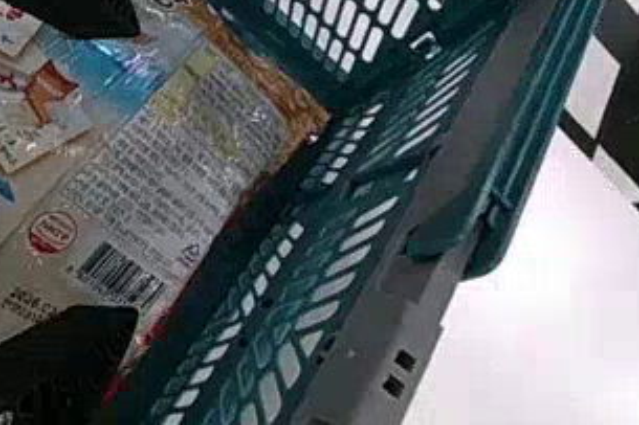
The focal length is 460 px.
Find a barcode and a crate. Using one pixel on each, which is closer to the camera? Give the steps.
Barcode: at (112, 273), depth ≈ 16.5 cm
Crate: at (438, 63), depth ≈ 19.3 cm
Depths: 16.5 < 19.3
Closer to the camera: barcode
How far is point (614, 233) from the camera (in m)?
0.36
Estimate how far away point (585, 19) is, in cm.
12.7
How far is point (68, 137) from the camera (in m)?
0.17
